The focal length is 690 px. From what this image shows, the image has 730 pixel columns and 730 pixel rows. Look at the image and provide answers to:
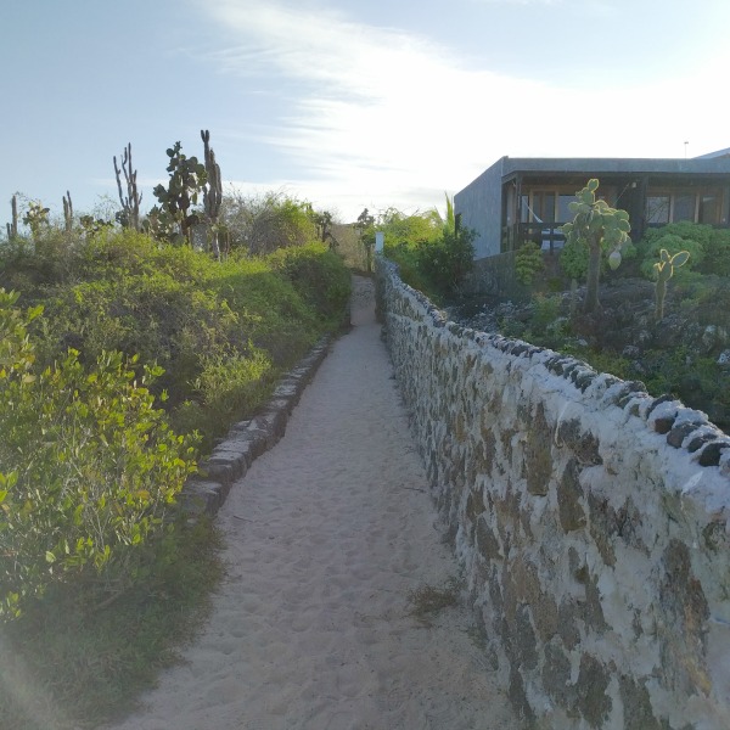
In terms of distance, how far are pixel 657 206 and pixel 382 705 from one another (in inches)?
794

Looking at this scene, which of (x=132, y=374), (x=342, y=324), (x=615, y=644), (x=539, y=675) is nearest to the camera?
(x=615, y=644)

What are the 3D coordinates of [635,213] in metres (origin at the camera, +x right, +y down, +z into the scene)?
(7.18, -4.02, 18.23)

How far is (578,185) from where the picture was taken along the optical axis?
19.4 meters

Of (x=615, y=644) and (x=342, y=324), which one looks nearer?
(x=615, y=644)

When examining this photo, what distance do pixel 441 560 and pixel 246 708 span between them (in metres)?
1.83

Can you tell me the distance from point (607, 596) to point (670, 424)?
2.06ft

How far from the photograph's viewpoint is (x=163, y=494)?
4.21 metres

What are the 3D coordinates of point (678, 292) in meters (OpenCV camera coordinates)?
(6.00, -1.39, 13.17)

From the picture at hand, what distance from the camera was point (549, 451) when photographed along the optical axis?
266 centimetres

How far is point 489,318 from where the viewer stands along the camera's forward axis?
49.6ft

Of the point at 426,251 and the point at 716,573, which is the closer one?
the point at 716,573

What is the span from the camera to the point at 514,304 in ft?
52.2

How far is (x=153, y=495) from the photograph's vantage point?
427 centimetres

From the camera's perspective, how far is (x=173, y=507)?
15.4ft

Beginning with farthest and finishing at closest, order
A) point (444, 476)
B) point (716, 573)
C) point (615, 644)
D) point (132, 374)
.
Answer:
point (444, 476) > point (132, 374) > point (615, 644) > point (716, 573)

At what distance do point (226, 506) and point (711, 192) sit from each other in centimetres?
1926

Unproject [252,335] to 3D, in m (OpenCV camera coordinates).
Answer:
(-1.84, -0.49, 11.27)

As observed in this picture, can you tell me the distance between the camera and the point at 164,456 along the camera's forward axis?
4.12 m

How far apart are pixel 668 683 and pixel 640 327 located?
1118cm

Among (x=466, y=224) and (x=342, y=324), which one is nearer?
(x=342, y=324)

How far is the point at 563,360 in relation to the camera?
2.82 meters

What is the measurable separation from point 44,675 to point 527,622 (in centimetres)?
208
